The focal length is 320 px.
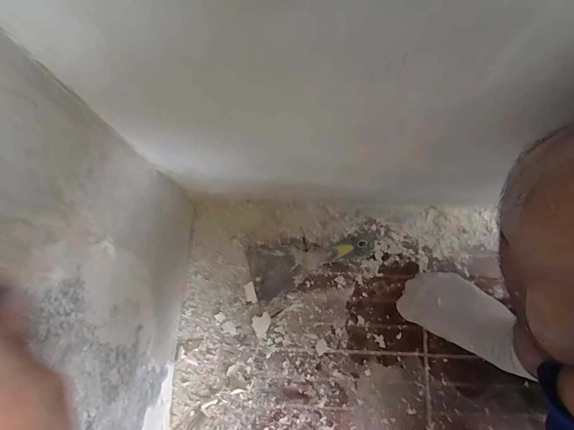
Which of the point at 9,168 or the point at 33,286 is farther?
the point at 33,286

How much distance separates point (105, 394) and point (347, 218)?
1.325 ft

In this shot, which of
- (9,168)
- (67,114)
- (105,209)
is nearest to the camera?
(9,168)

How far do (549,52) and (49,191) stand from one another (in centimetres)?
33.9

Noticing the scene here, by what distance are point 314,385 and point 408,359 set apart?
6.06 inches

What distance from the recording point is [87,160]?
0.920 ft

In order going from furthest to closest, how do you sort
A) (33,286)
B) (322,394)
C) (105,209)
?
(322,394)
(105,209)
(33,286)

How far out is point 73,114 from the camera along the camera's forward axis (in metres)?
0.260

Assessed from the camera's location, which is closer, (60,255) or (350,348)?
(60,255)

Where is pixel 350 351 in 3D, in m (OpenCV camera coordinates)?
(0.101, 0.216, 0.510)

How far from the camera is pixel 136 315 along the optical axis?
0.378 metres

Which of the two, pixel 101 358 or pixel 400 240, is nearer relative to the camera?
pixel 101 358

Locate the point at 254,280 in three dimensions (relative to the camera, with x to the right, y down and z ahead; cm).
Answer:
(-5.2, 10.8, 53.6)

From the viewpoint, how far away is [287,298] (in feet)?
1.726

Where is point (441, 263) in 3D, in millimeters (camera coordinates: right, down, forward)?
(263, 82, 540)

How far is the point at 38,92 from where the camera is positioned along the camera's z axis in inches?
8.87

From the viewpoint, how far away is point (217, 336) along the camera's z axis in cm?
51.9

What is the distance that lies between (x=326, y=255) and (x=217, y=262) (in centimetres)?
18.3

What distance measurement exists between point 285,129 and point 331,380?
400mm

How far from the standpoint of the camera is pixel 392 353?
508mm

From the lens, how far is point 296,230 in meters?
0.558

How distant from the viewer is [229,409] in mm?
494

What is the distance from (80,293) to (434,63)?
12.62 inches
